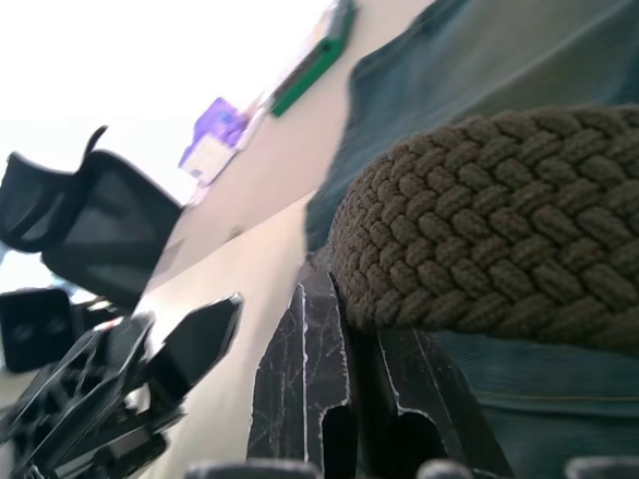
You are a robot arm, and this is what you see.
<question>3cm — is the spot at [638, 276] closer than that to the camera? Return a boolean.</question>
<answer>false</answer>
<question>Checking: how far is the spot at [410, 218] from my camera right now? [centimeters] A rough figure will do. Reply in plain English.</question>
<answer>In this image, the depth of the spot at [410, 218] is roughly 6cm.</answer>
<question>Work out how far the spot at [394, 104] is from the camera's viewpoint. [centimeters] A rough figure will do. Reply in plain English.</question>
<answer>From where the picture was taken, the spot at [394, 104] is about 31cm away.</answer>
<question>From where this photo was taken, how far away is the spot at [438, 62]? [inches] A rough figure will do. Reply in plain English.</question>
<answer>The range from the camera to the spot at [438, 62] is 11in.</answer>
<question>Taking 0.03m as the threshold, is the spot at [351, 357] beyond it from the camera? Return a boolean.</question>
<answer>true</answer>
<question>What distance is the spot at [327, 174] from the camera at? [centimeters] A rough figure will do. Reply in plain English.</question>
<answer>The spot at [327, 174] is at a depth of 33cm.</answer>
